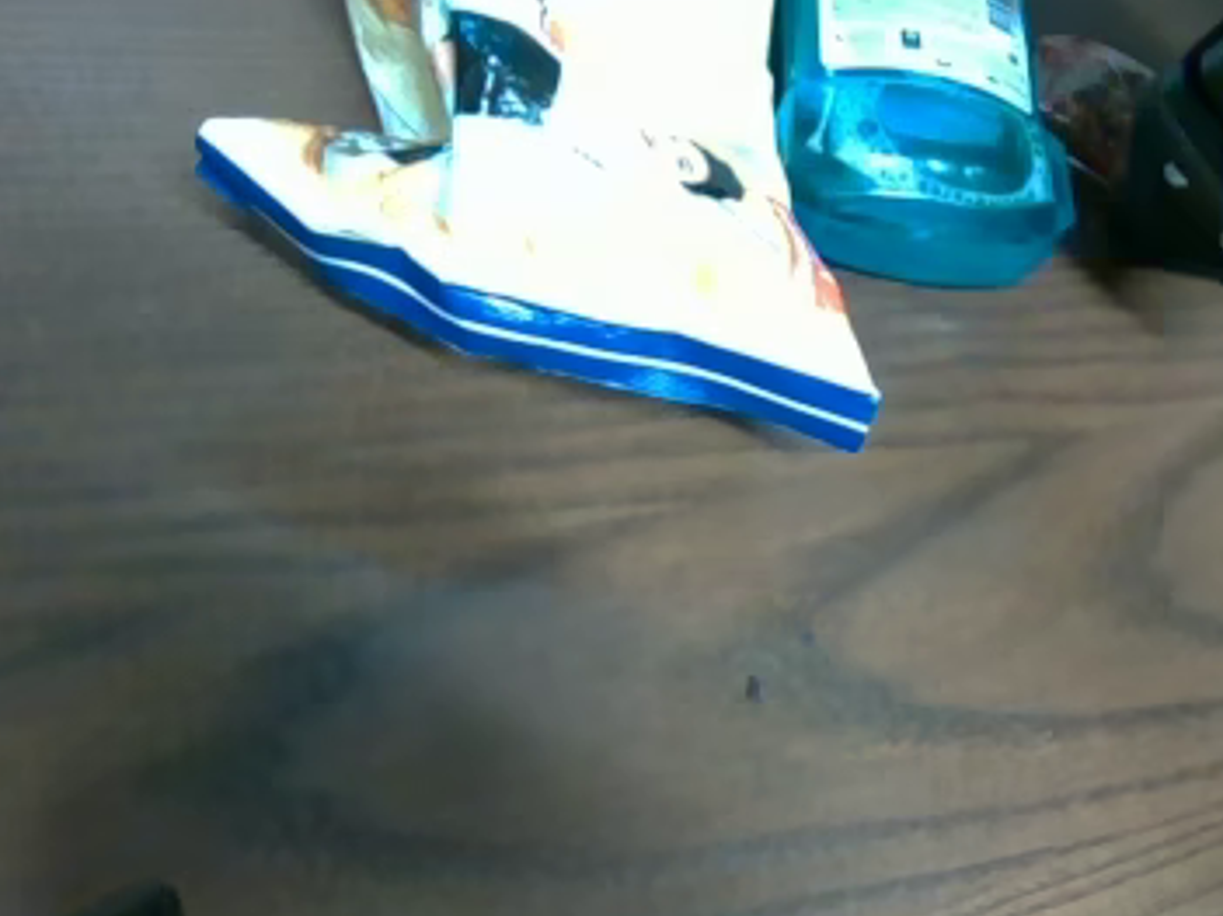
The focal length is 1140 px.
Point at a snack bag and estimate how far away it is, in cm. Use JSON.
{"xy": [559, 221], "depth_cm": 21.8}
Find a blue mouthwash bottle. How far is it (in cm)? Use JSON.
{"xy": [921, 154], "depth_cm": 26.7}
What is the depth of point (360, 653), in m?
0.217
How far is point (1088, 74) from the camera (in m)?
0.346
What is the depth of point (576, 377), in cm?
25.1
